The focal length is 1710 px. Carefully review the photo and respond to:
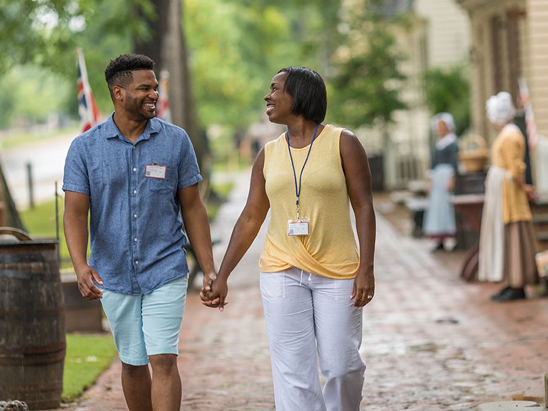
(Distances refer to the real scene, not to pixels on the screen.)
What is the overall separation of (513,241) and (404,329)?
92.3 inches

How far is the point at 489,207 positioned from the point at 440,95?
1074 inches

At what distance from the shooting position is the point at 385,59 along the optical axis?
51.1 m

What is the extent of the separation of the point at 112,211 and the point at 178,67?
2144 centimetres

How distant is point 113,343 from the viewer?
15.7m

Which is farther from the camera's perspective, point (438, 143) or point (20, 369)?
point (438, 143)

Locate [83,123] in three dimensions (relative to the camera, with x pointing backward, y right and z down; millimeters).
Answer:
(-18731, -2082, -901)

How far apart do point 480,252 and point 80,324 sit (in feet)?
16.0

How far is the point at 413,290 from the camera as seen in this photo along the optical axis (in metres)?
21.3

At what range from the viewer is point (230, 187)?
61.1 meters

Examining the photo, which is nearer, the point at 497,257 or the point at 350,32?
the point at 497,257

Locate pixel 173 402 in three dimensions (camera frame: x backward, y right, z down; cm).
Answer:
(-839, -49, 97)

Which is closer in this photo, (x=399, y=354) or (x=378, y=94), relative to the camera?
(x=399, y=354)

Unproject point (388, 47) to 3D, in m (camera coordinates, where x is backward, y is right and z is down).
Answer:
(-52.33, 3.52, -4.83)

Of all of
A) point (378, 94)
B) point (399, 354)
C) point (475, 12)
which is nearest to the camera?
point (399, 354)

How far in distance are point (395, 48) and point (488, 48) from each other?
54.0 feet

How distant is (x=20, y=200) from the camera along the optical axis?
5045cm

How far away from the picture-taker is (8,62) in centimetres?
2573

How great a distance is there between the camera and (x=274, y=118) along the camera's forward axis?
8.53m

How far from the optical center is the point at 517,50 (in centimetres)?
3429

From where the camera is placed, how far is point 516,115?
24.3 m

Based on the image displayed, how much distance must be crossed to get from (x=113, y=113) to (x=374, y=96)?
4130 centimetres

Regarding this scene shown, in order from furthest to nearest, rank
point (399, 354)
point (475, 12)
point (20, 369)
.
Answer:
1. point (475, 12)
2. point (399, 354)
3. point (20, 369)
